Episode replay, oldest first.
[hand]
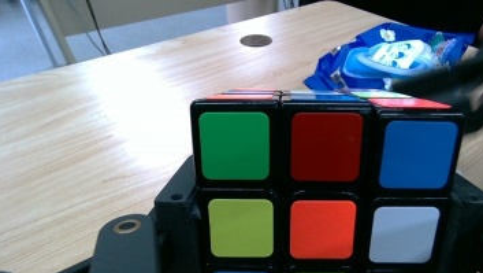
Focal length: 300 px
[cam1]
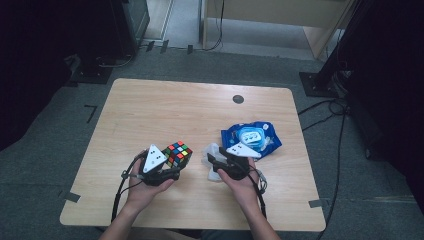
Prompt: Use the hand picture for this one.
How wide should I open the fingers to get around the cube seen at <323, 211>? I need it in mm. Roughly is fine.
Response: 16

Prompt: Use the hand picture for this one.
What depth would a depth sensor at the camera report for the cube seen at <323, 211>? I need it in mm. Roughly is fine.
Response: 74

